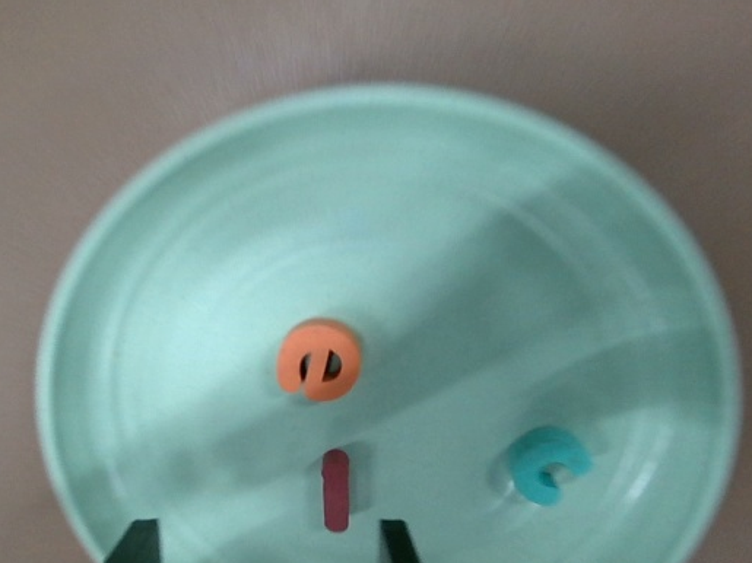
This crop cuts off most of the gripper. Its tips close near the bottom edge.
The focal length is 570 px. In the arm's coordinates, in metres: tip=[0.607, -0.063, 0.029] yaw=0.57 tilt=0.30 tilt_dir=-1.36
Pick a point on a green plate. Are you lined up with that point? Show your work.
Green plate: pixel (522, 289)
Where the gripper would land: (283, 479)
Offset right in the picture ~ 0.071 m
Offset up in the picture ~ 0.068 m
Picture right, in the arm's axes = (cos(yaw), sin(yaw)) = (cos(0.57), sin(0.57)) = (0.842, 0.540)
Picture up, in the arm's axes = (-sin(yaw), cos(yaw)) = (-0.540, 0.842)
Move = offset right * picture right + offset up * picture up = 0.071 * (0.842, 0.540) + 0.068 * (-0.540, 0.842) = (0.023, 0.096) m
New position = tip + move = (0.607, -0.063) + (0.023, 0.096) = (0.630, 0.033) m
Distance to move = sqrt(0.023**2 + 0.096**2) = 0.099 m
Lined up (within 0.02 m)? 0.099 >= 0.02, so no
